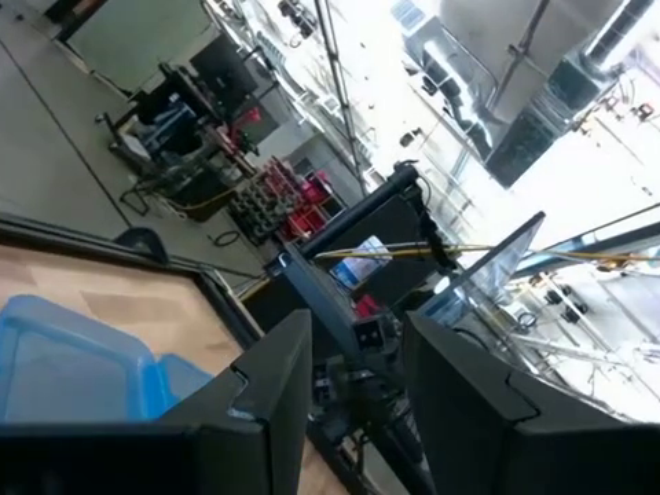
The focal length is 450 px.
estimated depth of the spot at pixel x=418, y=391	0.09 m.
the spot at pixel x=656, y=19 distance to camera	2.07 m.
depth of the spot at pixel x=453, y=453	0.08 m.
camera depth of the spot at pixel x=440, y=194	4.49 m.
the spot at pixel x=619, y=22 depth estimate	2.10 m.
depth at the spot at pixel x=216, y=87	3.53 m.
